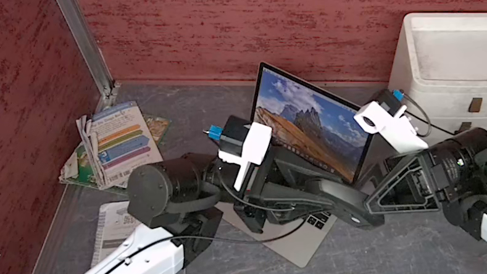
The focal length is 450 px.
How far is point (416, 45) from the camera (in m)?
0.960
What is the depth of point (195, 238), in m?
0.552
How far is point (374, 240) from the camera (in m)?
0.943
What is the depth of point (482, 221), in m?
0.559
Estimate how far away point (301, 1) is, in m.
1.066
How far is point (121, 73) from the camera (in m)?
1.244
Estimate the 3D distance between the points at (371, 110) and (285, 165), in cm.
12.0
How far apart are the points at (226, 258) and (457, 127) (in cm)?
57.1
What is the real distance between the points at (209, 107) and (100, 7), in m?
0.356
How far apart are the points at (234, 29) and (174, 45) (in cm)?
17.0
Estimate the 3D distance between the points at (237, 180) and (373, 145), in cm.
49.8
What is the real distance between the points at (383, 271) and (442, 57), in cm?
46.5
